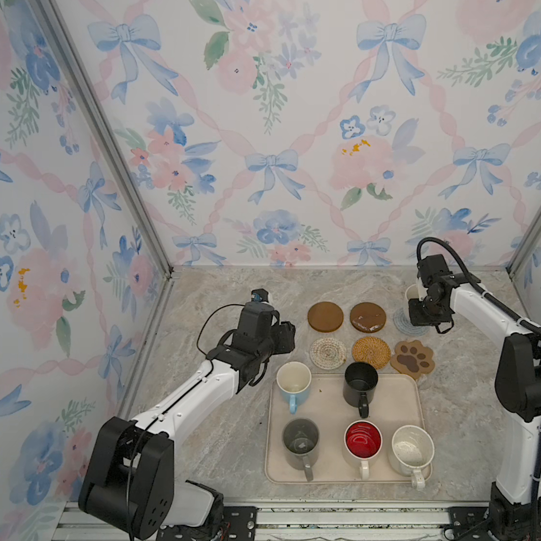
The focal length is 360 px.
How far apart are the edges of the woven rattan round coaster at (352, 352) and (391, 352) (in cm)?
10.9
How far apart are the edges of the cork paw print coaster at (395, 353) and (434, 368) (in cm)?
11.2
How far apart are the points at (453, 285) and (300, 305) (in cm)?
52.9
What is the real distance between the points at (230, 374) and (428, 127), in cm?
76.8
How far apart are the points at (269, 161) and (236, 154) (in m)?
0.087
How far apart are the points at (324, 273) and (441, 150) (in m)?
0.499
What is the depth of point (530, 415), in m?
0.572
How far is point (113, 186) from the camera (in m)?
0.975
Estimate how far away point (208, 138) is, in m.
0.929
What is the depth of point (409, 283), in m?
1.189
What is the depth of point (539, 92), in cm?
84.4
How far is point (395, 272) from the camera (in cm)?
122.3
